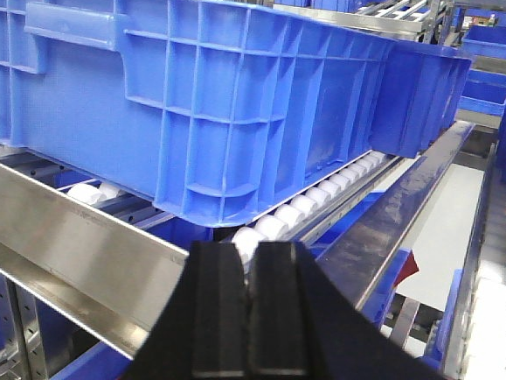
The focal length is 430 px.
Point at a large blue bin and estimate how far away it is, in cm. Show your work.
Pixel: (424, 80)
Edge pixels: (404, 155), (433, 45)
Size in pixels = √((433 - 404)² + (155 - 45)²) = 114 px
Real size ≈ 16.9 cm
Depth = focal length · real size / size in pixels = 430 · 16.9 / 114 = 63.7 cm
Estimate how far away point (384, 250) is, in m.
0.309
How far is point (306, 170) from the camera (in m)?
0.459
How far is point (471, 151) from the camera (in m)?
1.015
